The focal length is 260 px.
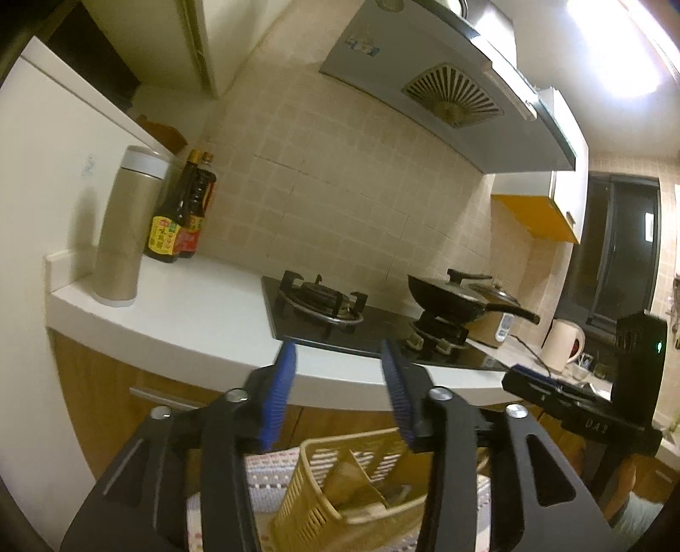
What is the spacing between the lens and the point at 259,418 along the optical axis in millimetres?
69

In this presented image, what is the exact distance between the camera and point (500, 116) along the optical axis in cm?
63.7

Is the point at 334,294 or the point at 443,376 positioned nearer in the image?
the point at 443,376

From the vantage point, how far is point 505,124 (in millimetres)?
659

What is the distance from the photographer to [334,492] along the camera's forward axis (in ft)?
0.584

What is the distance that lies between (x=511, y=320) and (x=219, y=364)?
1118 mm

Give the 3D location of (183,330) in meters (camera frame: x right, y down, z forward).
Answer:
(-0.199, 0.061, 0.286)

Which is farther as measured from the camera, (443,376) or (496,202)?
(496,202)

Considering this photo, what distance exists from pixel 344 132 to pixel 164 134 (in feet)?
1.967

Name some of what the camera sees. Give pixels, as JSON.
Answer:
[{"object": "ceiling lamp", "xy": [616, 47]}]

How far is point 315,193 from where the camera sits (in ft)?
2.768

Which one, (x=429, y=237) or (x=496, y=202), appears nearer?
(x=429, y=237)

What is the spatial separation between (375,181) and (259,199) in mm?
420

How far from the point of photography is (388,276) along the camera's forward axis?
101.2 centimetres

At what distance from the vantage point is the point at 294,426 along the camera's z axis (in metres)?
0.342

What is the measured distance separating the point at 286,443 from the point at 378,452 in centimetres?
20.7

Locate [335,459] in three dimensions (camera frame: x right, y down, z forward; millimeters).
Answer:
(-4, 143, 175)

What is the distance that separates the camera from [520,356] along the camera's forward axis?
94.3 cm
